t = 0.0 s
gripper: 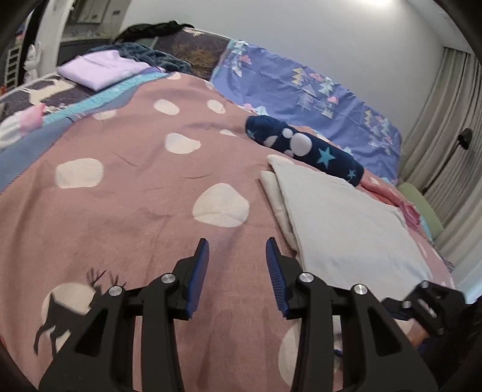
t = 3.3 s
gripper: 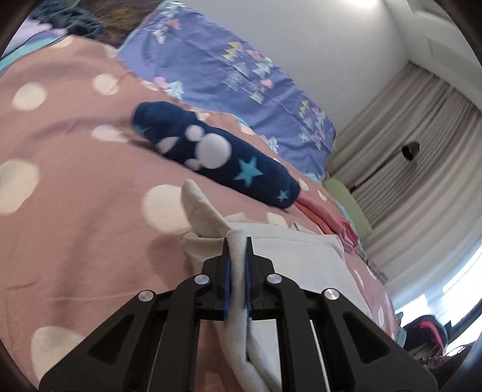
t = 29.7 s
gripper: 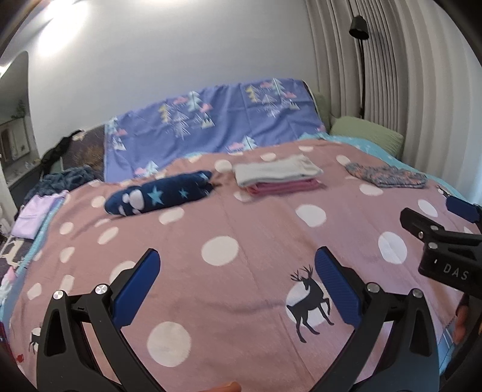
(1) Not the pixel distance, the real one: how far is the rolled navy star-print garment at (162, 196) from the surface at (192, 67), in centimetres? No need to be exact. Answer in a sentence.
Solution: The actual distance between the rolled navy star-print garment at (162, 196) and the surface at (192, 67) is close to 112 cm.
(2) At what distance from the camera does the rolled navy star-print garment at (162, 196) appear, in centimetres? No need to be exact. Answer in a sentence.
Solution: Measured from the camera, the rolled navy star-print garment at (162, 196) is 52 cm away.
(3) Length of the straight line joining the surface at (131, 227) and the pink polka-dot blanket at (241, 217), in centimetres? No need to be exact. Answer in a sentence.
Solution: In the real scene, the surface at (131, 227) and the pink polka-dot blanket at (241, 217) are separated by 29 cm, point to point.
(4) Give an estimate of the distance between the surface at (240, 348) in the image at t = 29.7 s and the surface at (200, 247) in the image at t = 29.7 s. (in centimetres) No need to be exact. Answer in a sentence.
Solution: A string stretched from the surface at (240, 348) in the image at t = 29.7 s to the surface at (200, 247) in the image at t = 29.7 s would measure 20 cm.
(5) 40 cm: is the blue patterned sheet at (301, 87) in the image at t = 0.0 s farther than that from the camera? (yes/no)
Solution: yes
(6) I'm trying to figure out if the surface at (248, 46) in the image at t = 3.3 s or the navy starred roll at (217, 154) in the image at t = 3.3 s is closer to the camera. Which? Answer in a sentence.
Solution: When the surface at (248, 46) in the image at t = 3.3 s and the navy starred roll at (217, 154) in the image at t = 3.3 s are compared by distance to the camera, the closer is the navy starred roll at (217, 154) in the image at t = 3.3 s.
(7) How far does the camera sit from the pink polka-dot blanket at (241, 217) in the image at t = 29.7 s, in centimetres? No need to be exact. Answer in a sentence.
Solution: The depth of the pink polka-dot blanket at (241, 217) in the image at t = 29.7 s is 40 cm.
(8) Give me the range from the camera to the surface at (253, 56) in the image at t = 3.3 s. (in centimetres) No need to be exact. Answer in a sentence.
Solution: The picture puts the surface at (253, 56) in the image at t = 3.3 s at a depth of 78 cm.
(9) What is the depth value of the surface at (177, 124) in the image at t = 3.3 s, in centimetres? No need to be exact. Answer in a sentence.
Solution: From the look of it, the surface at (177, 124) in the image at t = 3.3 s is 29 cm from the camera.
